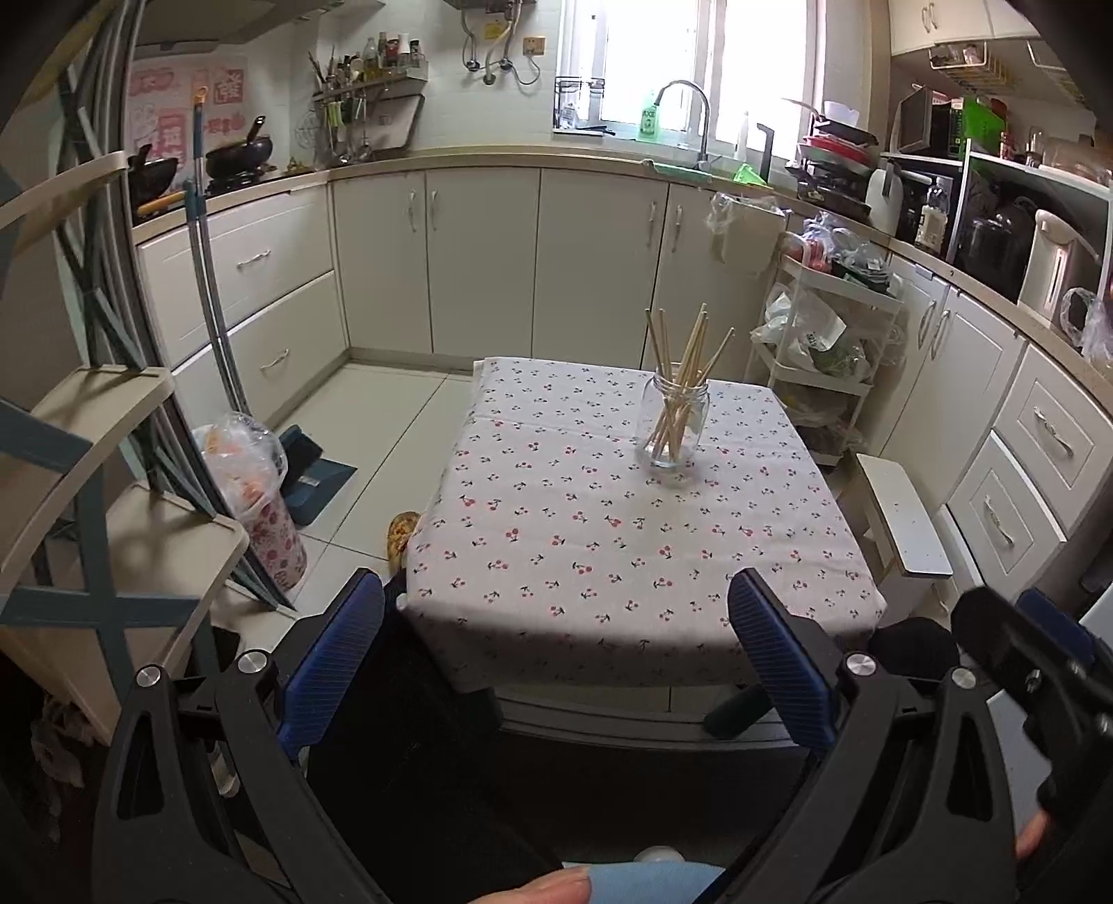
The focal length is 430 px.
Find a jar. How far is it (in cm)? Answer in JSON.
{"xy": [670, 412], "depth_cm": 49.8}
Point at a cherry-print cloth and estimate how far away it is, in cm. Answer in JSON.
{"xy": [562, 560], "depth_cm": 41.5}
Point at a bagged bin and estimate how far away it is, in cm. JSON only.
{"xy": [245, 456], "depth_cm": 64.1}
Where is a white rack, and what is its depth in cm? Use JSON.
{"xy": [855, 302], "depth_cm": 93.5}
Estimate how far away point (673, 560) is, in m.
0.421
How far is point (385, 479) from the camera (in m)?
1.103
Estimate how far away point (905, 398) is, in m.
0.910
